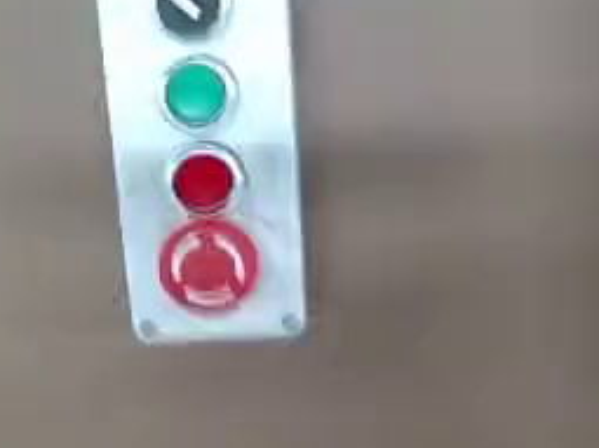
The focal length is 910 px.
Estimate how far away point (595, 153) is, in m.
0.421
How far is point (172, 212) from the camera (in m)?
0.354
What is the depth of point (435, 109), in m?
0.416
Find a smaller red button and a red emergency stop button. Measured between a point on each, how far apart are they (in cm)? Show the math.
Smaller red button: at (203, 181), depth ≈ 34.4 cm
Red emergency stop button: at (210, 259), depth ≈ 34.4 cm
Difference in the image plane ≈ 2.9 cm
Depth difference = 34.4 − 34.4 = 0.0 cm
Straight-line distance = √(difference in the image plane² + depth difference²) = √(2.9² + 0.0²) = 2.9 cm
